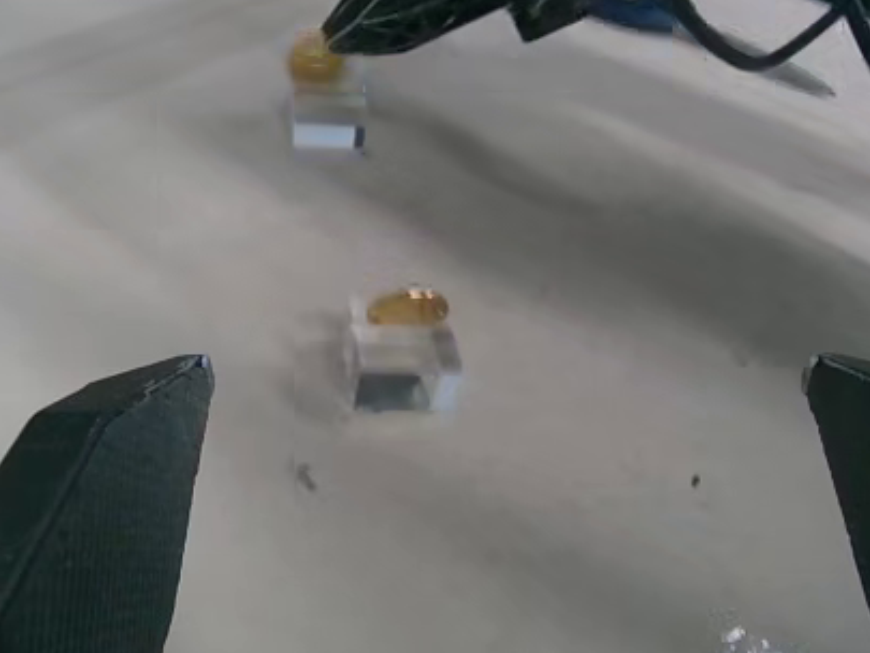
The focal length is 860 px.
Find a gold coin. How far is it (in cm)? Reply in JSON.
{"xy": [415, 306], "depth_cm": 24.1}
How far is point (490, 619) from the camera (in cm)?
19.4
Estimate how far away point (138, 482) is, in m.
0.079
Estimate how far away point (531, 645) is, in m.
0.191
